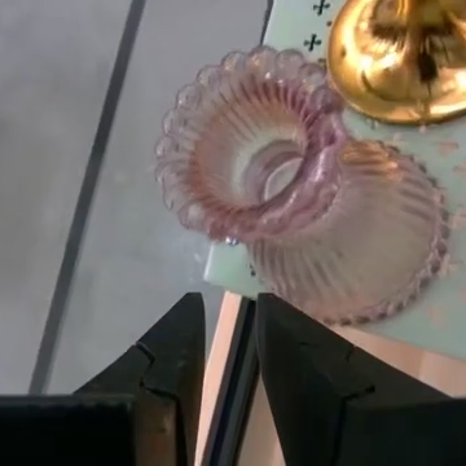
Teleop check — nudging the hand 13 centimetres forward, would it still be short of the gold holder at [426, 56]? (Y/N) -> N.
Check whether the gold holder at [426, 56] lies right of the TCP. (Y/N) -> Y.
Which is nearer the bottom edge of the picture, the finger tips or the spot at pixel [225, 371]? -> The spot at pixel [225, 371].
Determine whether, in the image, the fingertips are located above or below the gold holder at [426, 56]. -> Below.
